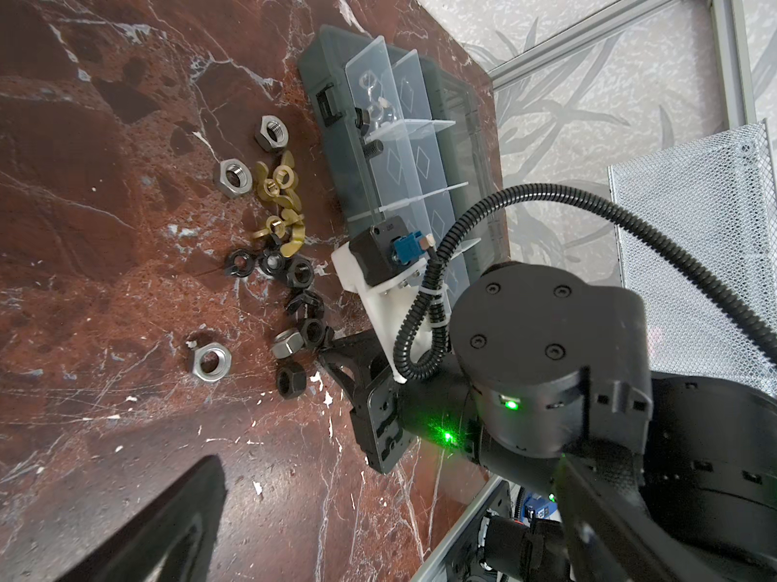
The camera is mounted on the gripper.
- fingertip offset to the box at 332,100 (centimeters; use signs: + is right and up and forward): (-5, +10, +27)
